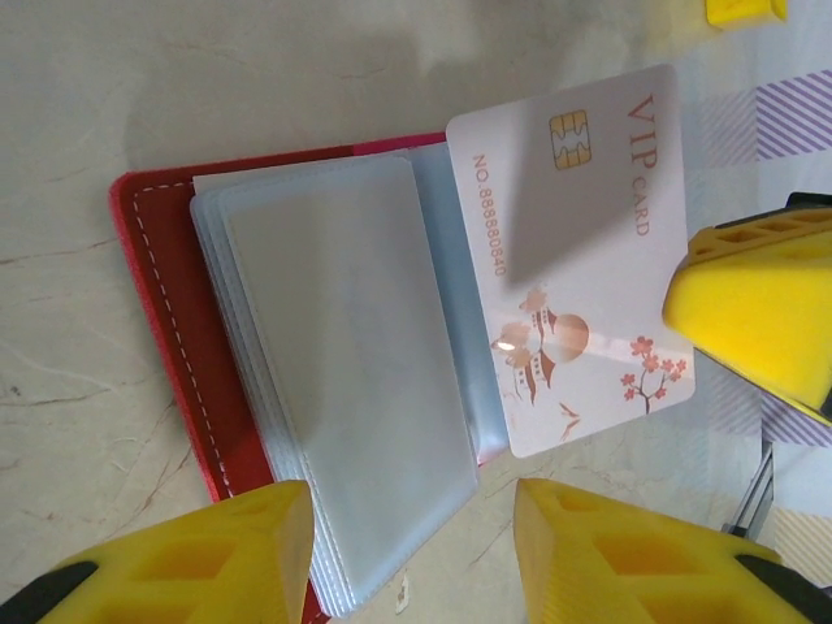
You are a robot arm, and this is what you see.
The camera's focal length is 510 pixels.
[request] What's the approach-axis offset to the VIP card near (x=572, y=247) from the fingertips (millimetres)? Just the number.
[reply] 45
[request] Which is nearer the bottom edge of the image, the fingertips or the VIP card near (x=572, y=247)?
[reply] the fingertips
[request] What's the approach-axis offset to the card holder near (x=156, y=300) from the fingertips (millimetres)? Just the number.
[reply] 13
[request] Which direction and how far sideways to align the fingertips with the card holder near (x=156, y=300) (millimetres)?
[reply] left 45
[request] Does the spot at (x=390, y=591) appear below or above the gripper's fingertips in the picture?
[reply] below
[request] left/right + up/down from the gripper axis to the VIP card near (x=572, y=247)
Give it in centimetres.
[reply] right 3.7, up 3.4
